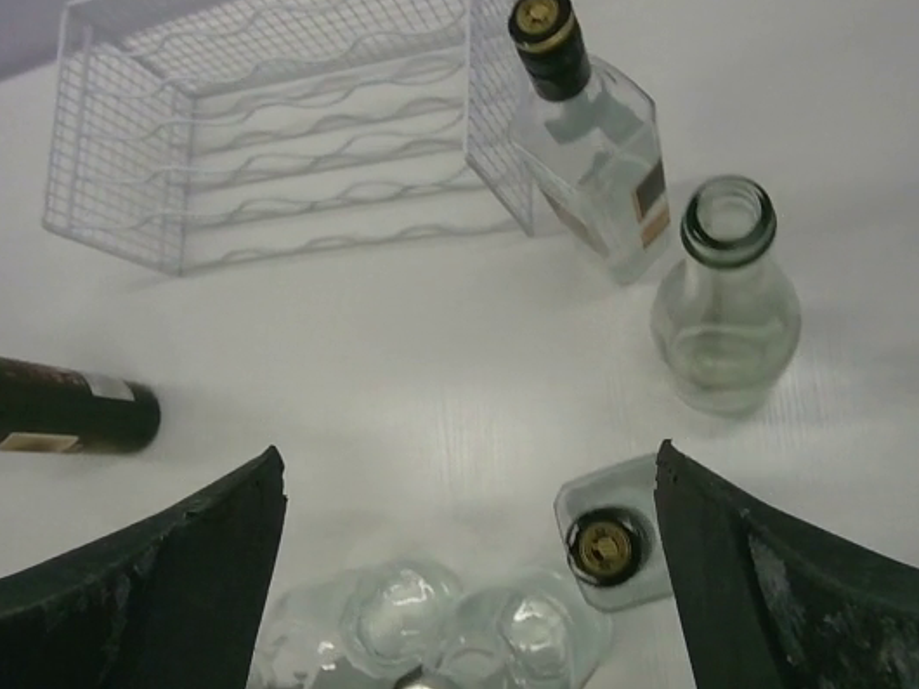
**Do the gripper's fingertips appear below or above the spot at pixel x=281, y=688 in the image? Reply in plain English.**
In the image, the gripper's fingertips are above the spot at pixel x=281, y=688.

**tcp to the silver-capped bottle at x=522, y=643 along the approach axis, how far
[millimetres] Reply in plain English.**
The fingertips would draw even with the silver-capped bottle at x=522, y=643 after a forward move of 45 millimetres.

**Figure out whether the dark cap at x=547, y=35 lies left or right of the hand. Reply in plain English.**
Horizontally, the dark cap at x=547, y=35 is offset from the gripper to the right.

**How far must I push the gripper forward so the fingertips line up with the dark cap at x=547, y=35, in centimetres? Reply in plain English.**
The dark cap at x=547, y=35 lies ahead of the gripper tips, along the gripper axis, by 21.2 centimetres.

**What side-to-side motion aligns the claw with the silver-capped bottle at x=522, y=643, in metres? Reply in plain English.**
The lateral offset of the silver-capped bottle at x=522, y=643 from the gripper fingertips is 0.021 metres to the right.

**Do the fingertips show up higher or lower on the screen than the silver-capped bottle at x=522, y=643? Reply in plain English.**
In the photo, the fingertips appear higher than the silver-capped bottle at x=522, y=643.

